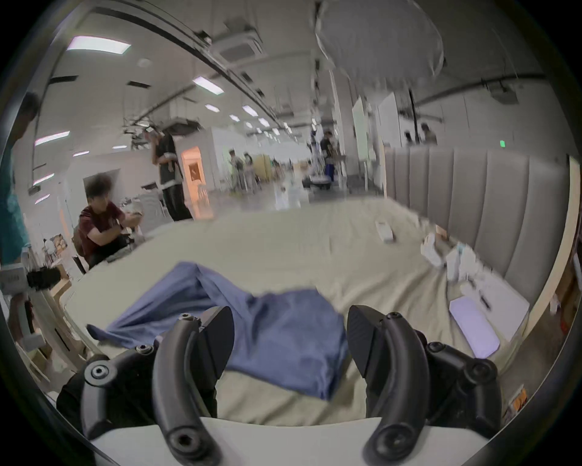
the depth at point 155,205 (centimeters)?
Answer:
234
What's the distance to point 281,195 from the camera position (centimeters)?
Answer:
433
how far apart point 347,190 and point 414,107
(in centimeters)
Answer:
297
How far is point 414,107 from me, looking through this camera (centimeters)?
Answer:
93
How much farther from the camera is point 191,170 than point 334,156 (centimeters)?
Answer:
276
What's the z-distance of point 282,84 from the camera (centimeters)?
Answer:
585
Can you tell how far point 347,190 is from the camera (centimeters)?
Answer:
388
